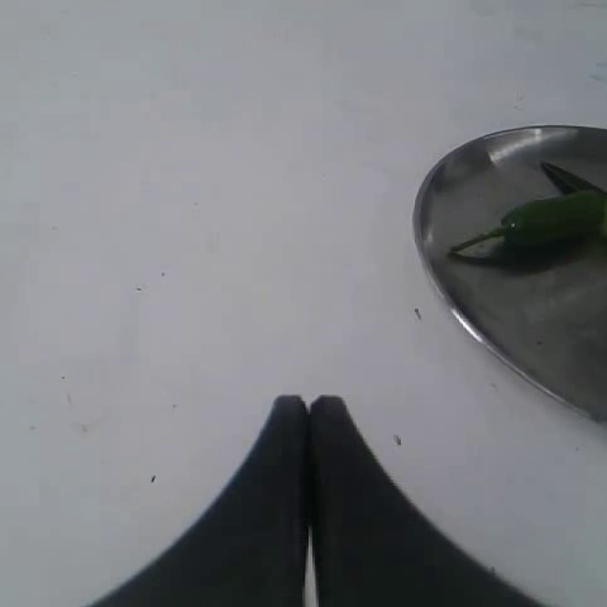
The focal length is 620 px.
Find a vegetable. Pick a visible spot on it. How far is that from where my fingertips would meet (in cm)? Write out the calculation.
Where the fingertips would meet: at (308, 441), depth: about 12.0 cm
Vegetable: at (582, 214), depth: about 35.9 cm
Forward = object depth - fingertip depth = 35.9 - 12.0 = 23.9 cm
Right of the fingertips: about 16.0 cm
Down from the fingertips: about -6.7 cm
Distance = sqrt(forward^2 + right^2 + down^2) = sqrt(23.9^2 + 16.0^2 + (-6.7)^2) = 29.5 cm
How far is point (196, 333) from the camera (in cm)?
28.8
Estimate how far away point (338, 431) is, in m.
0.100
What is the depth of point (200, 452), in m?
0.242
